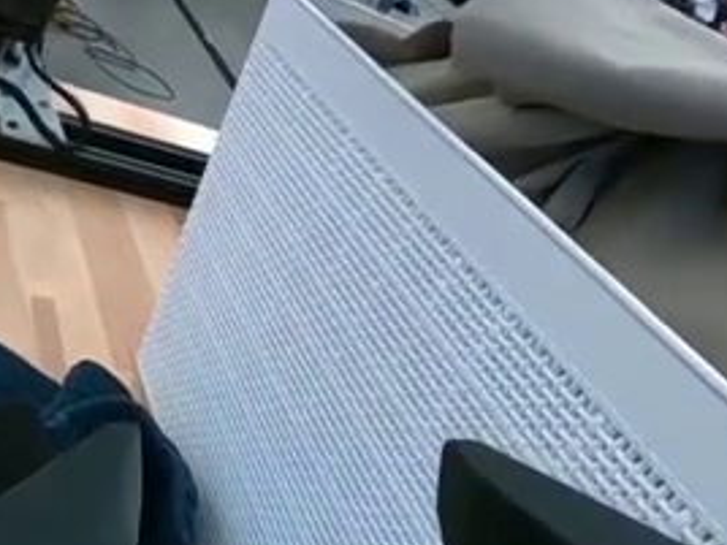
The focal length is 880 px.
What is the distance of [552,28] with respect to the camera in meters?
0.29

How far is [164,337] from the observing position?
1.445ft

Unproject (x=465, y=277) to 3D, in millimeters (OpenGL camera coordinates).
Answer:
(29, -2, -272)

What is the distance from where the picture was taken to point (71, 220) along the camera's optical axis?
57.6 cm

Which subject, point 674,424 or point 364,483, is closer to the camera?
point 674,424

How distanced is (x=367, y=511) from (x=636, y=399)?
10.7 centimetres

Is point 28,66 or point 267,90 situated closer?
point 267,90

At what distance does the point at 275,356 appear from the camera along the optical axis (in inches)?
13.76

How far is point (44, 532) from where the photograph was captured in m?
0.07

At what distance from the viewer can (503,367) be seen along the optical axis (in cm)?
25.4

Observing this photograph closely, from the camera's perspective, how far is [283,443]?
13.30 inches

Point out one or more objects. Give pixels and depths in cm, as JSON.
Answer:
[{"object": "bin wall", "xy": [364, 391], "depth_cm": 30.2}]

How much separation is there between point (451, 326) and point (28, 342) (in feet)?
0.89

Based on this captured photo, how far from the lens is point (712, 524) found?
0.20m

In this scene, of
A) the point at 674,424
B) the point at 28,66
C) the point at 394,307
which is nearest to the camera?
the point at 674,424

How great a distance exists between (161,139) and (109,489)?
2.155 ft

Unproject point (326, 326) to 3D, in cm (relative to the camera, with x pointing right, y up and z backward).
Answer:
(-1.5, -2.0, -32.5)

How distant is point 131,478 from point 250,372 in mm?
270
